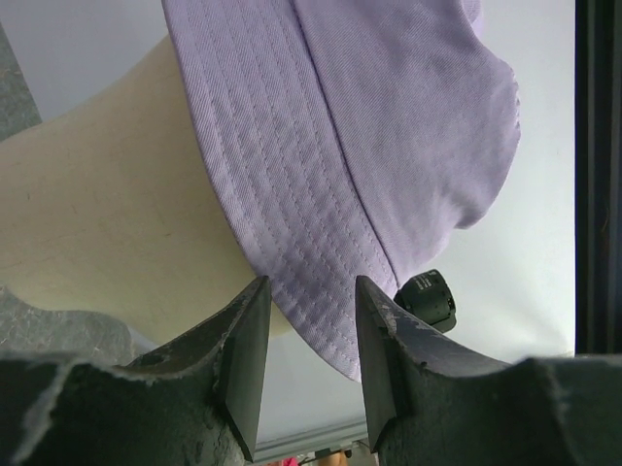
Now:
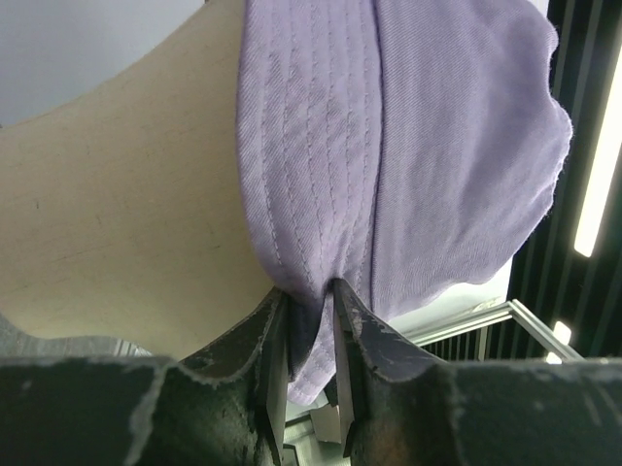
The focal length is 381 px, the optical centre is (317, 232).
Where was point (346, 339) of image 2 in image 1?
on the gripper
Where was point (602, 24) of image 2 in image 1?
out of view
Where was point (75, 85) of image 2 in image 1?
hidden
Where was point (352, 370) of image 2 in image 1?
on the gripper
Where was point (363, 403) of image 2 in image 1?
on the gripper
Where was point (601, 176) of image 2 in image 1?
out of view
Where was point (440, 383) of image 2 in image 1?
on the gripper
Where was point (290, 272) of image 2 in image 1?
moved
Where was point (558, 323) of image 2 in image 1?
out of view
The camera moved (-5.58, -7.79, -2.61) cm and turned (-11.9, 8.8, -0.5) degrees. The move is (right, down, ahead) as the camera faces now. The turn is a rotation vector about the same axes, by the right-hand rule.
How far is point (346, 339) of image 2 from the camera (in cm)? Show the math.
In image 1: it moves with the camera, so can't triangulate
Depth ≈ 8.8 cm
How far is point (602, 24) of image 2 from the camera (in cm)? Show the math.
In image 1: out of view, so can't triangulate
Depth ≈ 164.2 cm
